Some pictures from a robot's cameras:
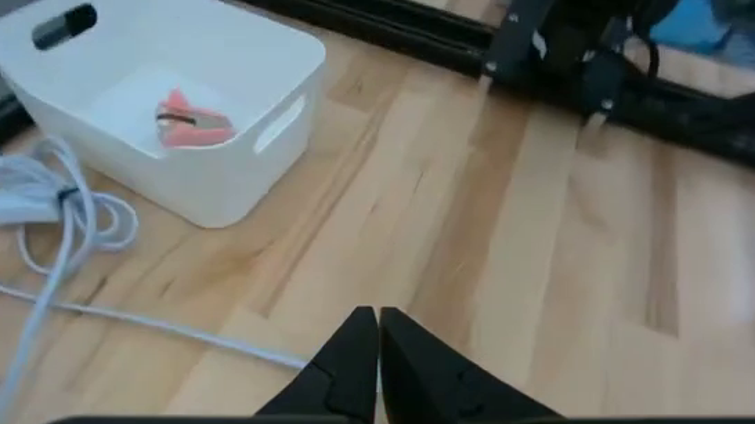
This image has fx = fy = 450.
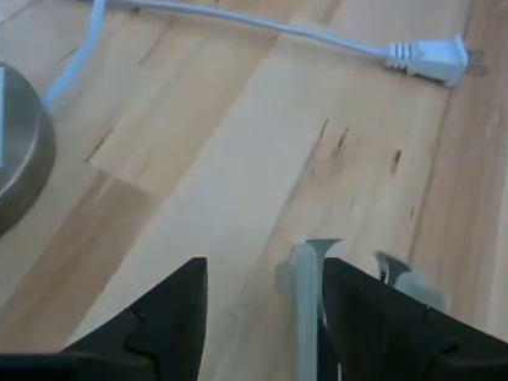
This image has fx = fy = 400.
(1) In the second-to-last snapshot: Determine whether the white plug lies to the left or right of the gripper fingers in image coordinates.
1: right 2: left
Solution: 2: left
